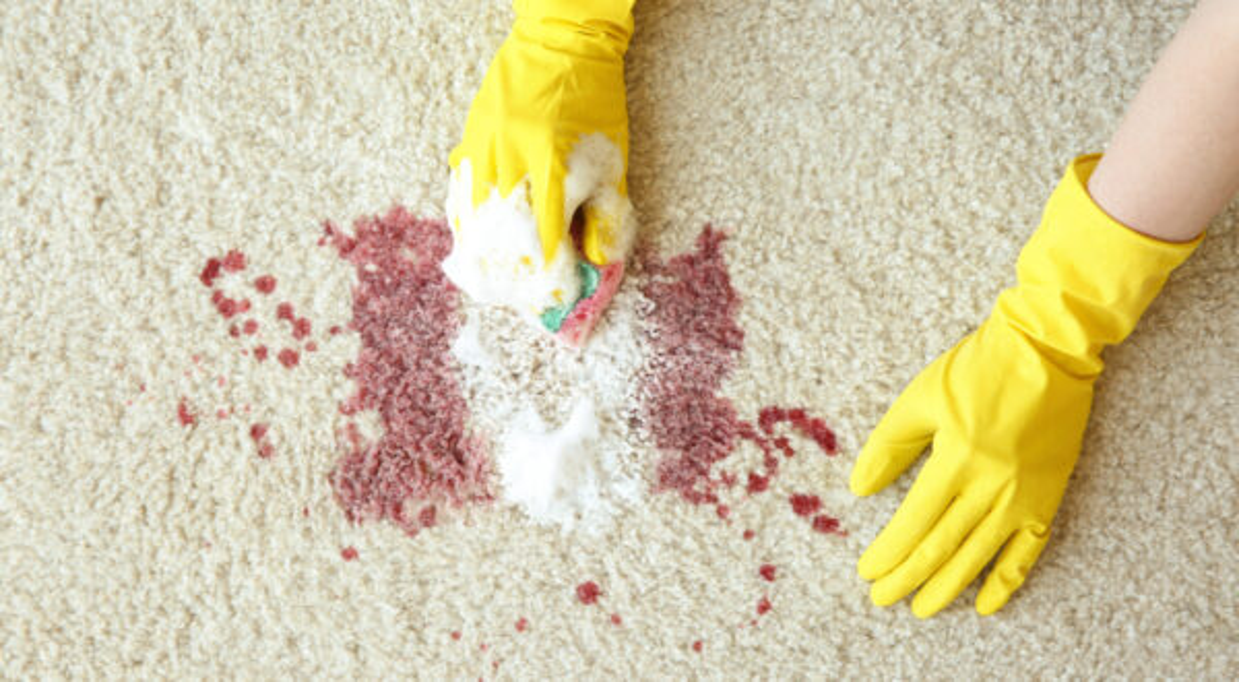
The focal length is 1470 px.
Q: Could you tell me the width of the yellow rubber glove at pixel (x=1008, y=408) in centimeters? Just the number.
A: 9.6
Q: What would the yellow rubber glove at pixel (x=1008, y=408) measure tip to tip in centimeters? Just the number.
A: 27.7
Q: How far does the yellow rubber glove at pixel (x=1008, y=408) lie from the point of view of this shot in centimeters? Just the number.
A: 82.6
